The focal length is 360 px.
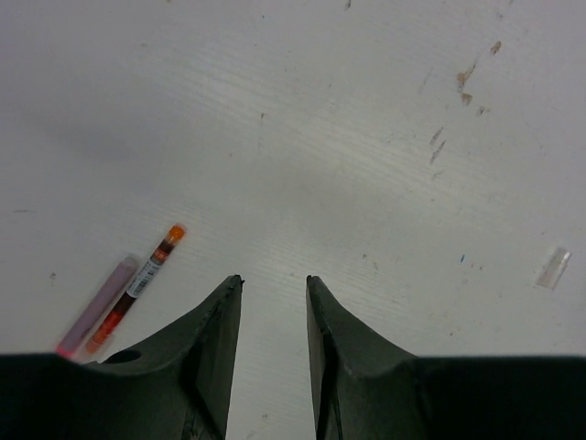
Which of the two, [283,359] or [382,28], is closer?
[382,28]

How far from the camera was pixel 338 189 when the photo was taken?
25.3 centimetres

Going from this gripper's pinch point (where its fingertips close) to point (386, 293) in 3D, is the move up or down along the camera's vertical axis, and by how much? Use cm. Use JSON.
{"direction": "down", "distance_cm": 3.0}

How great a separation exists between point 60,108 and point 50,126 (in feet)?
0.043

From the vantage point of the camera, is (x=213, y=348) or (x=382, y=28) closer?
(x=213, y=348)

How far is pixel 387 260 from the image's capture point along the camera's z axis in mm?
268

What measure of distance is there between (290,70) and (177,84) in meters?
0.074

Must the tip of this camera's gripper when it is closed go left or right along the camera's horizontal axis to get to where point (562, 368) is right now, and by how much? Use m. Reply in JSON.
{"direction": "right", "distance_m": 0.034}

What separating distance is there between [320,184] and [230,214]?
0.217ft

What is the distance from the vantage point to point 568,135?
26.0 centimetres

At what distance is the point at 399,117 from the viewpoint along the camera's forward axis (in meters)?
0.246

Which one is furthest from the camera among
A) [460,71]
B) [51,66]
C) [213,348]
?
[460,71]

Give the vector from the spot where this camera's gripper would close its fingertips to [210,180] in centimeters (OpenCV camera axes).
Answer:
(-5.2, -5.3, 9.5)

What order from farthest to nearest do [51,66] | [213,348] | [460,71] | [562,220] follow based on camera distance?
[562,220], [460,71], [51,66], [213,348]

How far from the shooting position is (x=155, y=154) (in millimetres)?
236

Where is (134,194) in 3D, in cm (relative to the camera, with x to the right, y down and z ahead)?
(-11.1, -1.9, 24.0)

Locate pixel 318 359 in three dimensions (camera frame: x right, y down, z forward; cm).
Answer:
(0.5, 3.5, 9.1)

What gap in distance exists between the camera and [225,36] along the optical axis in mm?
225

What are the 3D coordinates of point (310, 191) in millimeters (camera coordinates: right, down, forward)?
(8, -22, 251)

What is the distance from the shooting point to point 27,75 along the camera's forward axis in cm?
21.9

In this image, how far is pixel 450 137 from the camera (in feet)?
0.829

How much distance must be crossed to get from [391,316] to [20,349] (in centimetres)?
27.5

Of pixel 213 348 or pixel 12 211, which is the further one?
pixel 12 211

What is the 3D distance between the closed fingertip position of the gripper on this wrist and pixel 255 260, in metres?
0.113

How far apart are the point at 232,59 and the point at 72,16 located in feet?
0.320

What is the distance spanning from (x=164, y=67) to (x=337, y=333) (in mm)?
209

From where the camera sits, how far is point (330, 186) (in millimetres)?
252
